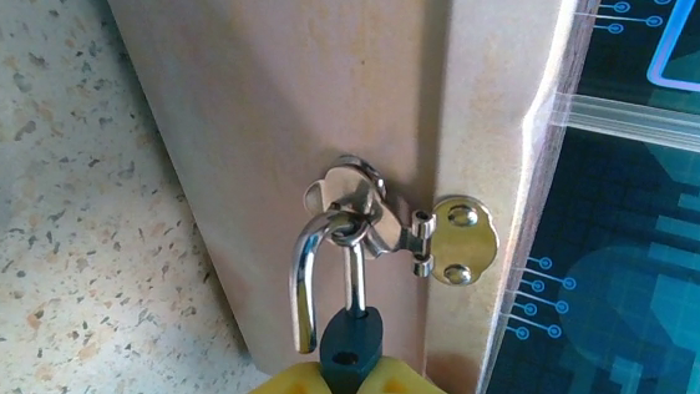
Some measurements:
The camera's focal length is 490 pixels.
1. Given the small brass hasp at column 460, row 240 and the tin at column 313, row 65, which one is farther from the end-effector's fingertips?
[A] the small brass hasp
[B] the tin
[B] the tin
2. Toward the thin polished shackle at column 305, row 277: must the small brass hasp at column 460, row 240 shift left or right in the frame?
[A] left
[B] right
[A] left
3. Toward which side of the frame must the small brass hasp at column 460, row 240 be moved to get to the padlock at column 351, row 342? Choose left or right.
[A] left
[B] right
[A] left
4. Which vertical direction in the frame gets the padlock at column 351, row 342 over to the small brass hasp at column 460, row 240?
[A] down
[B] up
[B] up
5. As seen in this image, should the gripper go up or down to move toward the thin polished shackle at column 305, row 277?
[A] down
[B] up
[B] up
